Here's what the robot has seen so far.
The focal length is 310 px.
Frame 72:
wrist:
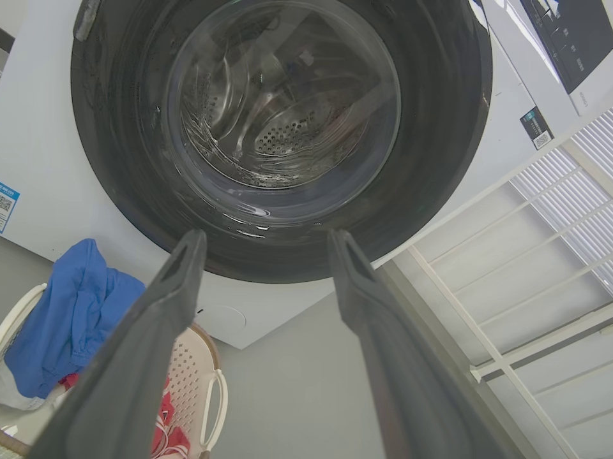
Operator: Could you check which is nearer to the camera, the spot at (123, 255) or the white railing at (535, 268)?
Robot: The spot at (123, 255)
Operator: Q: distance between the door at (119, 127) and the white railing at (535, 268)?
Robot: 203.6cm
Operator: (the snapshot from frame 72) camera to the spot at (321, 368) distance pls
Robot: 97.3cm
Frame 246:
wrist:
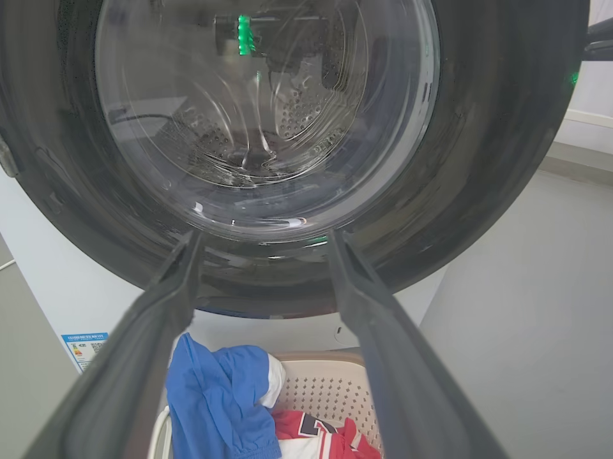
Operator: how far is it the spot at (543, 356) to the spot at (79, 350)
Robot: 86.9cm
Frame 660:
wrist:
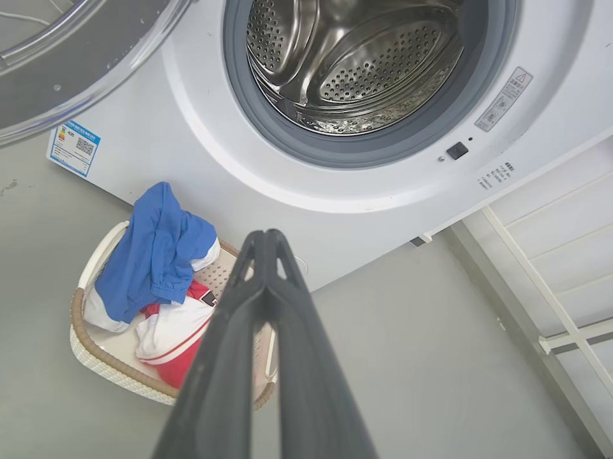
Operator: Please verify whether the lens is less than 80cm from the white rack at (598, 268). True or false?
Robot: False
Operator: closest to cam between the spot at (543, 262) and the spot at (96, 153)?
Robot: The spot at (96, 153)
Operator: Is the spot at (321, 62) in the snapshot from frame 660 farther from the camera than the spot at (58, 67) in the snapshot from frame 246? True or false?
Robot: True
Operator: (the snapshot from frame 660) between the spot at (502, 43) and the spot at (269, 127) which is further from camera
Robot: The spot at (269, 127)
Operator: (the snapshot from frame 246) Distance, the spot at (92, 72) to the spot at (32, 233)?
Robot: 20.4cm
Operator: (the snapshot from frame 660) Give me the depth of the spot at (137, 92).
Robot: 41.2cm
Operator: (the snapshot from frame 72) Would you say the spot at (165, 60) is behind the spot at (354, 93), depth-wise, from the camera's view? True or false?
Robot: False
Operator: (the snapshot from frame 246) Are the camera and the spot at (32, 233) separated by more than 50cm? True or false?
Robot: False
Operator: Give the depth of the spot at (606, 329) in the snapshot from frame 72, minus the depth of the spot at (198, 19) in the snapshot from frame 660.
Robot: 124.5cm
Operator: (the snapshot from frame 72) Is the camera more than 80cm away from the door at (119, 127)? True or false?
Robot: False
